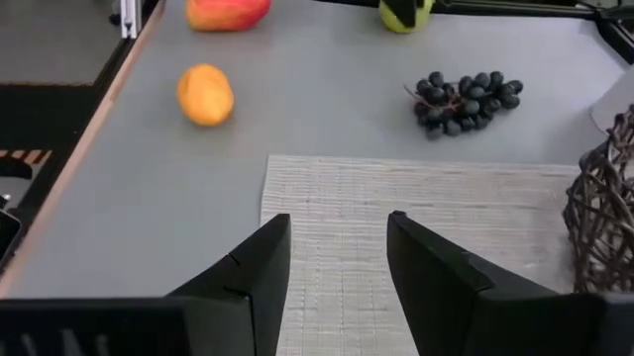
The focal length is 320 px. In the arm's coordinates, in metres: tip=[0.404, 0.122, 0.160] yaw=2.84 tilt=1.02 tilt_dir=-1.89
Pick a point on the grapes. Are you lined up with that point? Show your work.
Grapes: pixel (466, 99)
Spot straight below the gripper: (323, 336)
Gap right in the image: about 0.162 m
Gap up in the image: about 0.234 m
Image right, in the arm's axes = (cos(yaw), sin(yaw)) = (cos(2.84), sin(2.84)) = (-0.955, 0.297)
Image up, in the arm's axes = (-sin(yaw), cos(yaw)) = (-0.297, -0.955)
Move = gap right * image right + gap up * image up = 0.162 * (-0.955, 0.297) + 0.234 * (-0.297, -0.955) = (-0.224, -0.175) m
Goal = tip + move = (0.404, 0.122) + (-0.224, -0.175) = (0.180, -0.053) m
Distance to move = sqrt((-0.224)^2 + (-0.175)^2) = 0.284 m
Lined up (within 0.02 m)? 0.284 >= 0.02, so no
